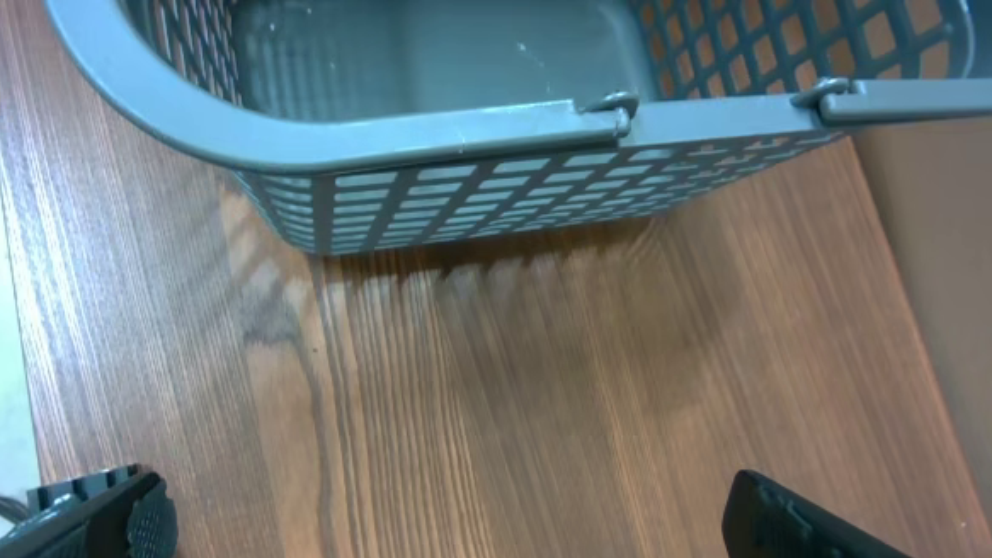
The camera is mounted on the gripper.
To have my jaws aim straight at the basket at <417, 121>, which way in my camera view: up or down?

up

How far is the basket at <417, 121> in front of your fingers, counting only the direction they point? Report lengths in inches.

roughly 4.3 in

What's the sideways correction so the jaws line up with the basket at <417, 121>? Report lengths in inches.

0.4 in to the left

